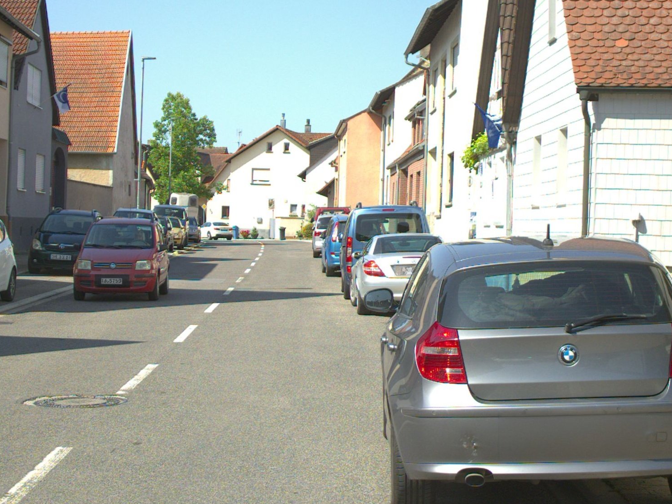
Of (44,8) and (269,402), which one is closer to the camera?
(269,402)

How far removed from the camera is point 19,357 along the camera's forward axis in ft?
55.5

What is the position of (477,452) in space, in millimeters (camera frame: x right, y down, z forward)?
(675, 950, 7436)

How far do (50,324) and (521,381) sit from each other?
50.4ft

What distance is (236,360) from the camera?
16.8 m

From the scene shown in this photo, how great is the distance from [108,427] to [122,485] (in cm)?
227

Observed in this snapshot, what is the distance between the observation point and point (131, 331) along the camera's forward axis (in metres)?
20.5

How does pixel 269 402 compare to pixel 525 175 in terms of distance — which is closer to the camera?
pixel 269 402

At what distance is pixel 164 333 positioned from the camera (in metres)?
20.4

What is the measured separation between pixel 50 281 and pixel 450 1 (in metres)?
12.9

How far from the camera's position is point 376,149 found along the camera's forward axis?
79.0 metres

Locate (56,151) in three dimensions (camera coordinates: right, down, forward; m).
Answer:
(-9.82, -3.51, 54.25)

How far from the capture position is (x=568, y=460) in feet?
24.2

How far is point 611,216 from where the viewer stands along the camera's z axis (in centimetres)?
2079

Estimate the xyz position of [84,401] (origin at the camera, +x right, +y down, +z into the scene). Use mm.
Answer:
(-2132, 1261, 13089)

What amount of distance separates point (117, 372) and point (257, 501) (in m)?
7.06

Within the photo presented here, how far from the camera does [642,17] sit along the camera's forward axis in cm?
2167

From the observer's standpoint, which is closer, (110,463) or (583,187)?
(110,463)

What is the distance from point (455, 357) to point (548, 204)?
19103 mm

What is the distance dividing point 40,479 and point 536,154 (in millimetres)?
19648

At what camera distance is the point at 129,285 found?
28.5 m

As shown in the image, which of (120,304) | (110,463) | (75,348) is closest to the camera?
(110,463)

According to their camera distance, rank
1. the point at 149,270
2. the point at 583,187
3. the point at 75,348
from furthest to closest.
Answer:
the point at 149,270 > the point at 583,187 > the point at 75,348
